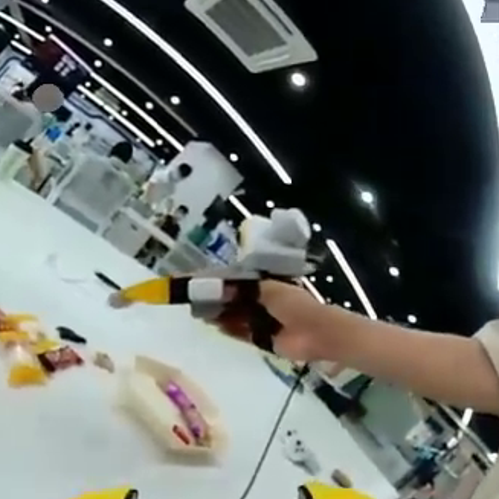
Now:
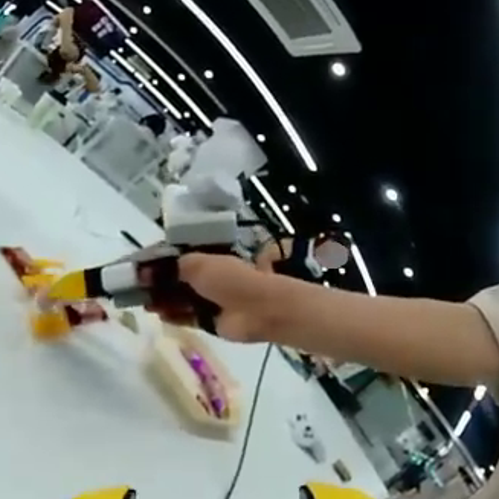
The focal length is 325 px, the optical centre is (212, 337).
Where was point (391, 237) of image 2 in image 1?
[370, 238]
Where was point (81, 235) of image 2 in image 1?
[54, 284]
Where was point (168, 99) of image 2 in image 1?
[139, 129]
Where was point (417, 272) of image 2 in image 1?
[401, 271]
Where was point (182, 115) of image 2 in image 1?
[155, 143]
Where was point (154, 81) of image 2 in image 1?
[124, 112]
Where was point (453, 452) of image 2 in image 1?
[464, 441]
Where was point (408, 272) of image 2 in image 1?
[393, 271]
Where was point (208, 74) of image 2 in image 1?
[174, 99]
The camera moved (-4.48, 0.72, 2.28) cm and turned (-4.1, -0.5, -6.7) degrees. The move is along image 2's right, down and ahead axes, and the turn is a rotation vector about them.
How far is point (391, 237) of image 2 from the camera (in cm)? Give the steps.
Same point in image 1: (370, 238)
Lens distortion: too large to triangulate
Depth ≈ 393.0 cm
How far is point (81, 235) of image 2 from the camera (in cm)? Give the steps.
Same point in image 1: (54, 284)
Lens distortion: too large to triangulate
Depth ≈ 55.4 cm
